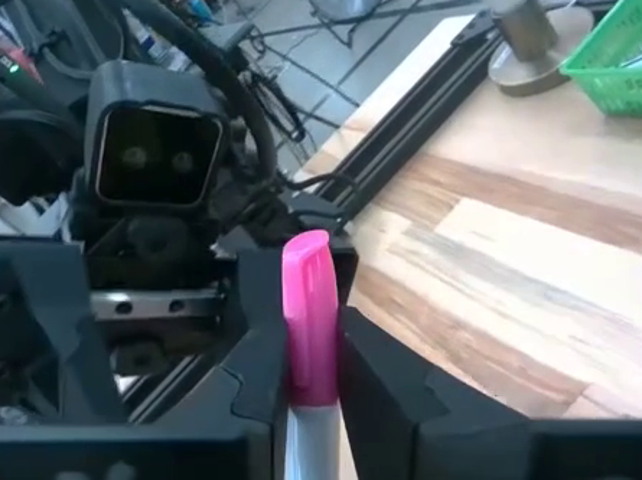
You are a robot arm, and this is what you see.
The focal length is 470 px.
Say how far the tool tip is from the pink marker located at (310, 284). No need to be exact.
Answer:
0.02m
